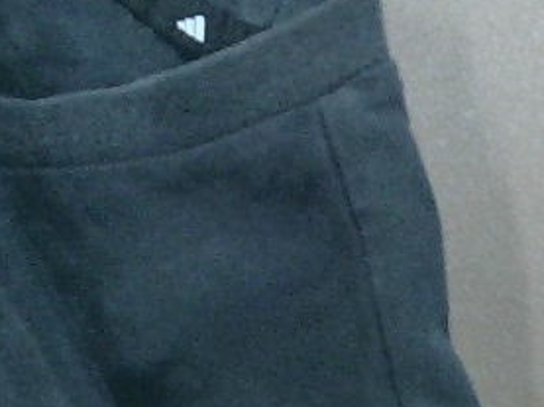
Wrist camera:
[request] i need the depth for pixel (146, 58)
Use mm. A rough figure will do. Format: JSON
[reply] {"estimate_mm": 177}
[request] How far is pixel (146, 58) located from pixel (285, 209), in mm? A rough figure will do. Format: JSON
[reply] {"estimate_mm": 43}
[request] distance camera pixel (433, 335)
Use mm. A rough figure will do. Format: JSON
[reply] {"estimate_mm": 151}
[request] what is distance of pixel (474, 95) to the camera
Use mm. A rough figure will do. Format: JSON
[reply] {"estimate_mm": 169}
